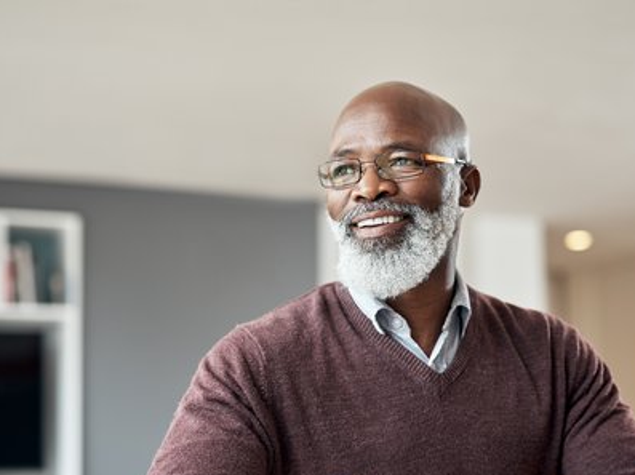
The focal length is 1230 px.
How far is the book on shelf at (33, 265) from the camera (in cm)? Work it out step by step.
Edge pixels: (37, 227), (38, 302)
Actual size ≈ 33.6 cm
Apparent size = √((38 - 37)² + (302 - 227)²) = 75 px
Depth = focal length × actual size / apparent size = 1230 × 33.6 / 75 = 551.0 cm
